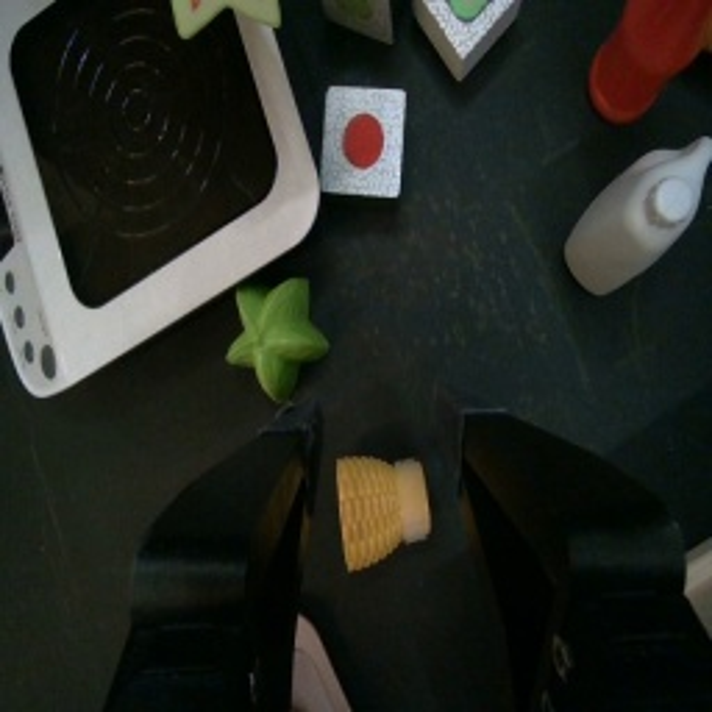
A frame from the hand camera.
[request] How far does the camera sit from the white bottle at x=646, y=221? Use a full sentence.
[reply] The white bottle at x=646, y=221 sits 0.163 metres from the camera.
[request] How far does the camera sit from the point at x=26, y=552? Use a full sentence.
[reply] The point at x=26, y=552 sits 0.255 metres from the camera.
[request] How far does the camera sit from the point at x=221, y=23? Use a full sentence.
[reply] The point at x=221, y=23 sits 0.212 metres from the camera.
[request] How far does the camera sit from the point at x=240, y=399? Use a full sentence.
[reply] The point at x=240, y=399 sits 0.236 metres from the camera.
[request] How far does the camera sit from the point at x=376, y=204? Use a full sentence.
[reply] The point at x=376, y=204 sits 0.223 metres from the camera.
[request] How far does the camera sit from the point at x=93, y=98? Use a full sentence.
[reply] The point at x=93, y=98 sits 0.225 metres from the camera.
